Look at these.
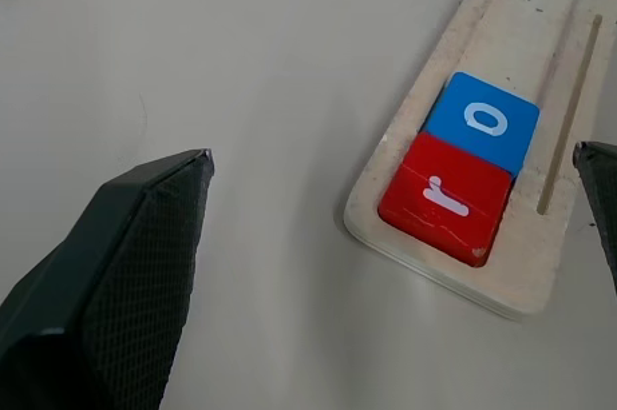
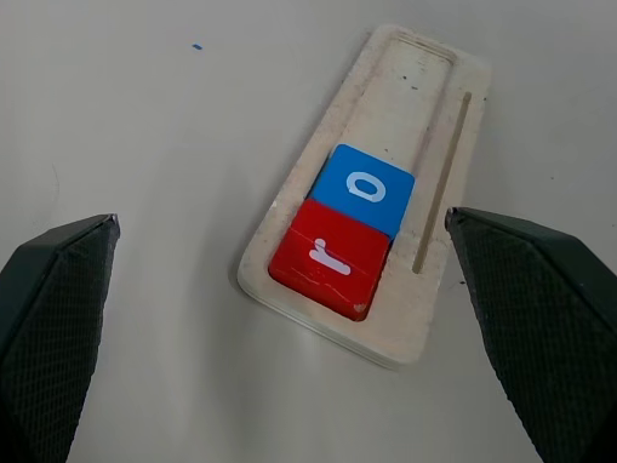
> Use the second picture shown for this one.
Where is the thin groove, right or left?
right
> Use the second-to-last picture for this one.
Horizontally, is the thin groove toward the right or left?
right
